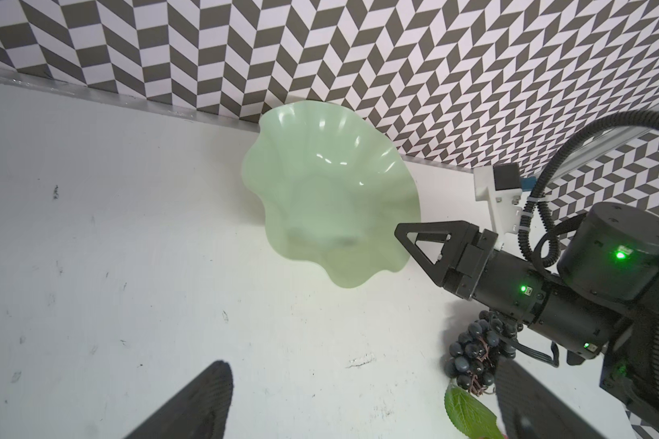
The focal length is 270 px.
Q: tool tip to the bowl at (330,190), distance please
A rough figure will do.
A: 292 millimeters
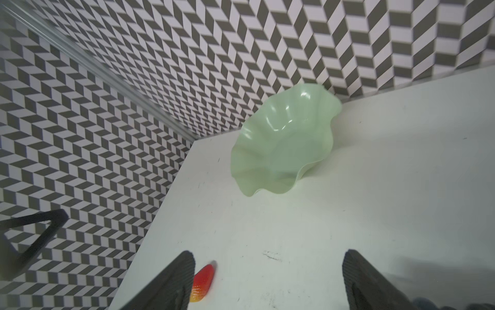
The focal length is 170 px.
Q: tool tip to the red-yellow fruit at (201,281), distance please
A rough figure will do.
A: 276 millimeters
